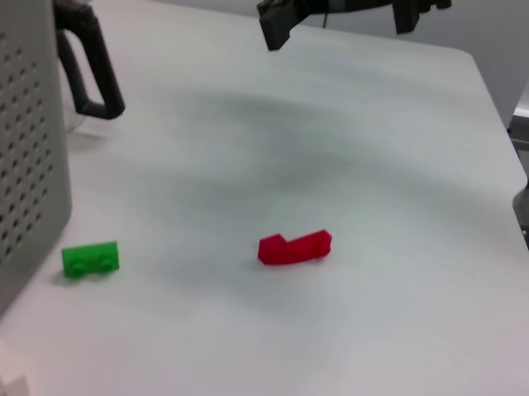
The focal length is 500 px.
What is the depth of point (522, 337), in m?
0.296
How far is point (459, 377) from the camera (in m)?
0.269
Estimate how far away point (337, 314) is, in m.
0.298
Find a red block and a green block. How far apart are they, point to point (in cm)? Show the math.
Red block: pixel (276, 252), depth ≈ 32.2 cm
Green block: pixel (92, 259), depth ≈ 30.0 cm
Gap across the image ≈ 10.9 cm
Depth gap = 32.2 - 30.0 = 2.2 cm
Distance = sqrt(gap across the image^2 + depth gap^2) = sqrt(10.9^2 + 2.2^2) = 11.1 cm
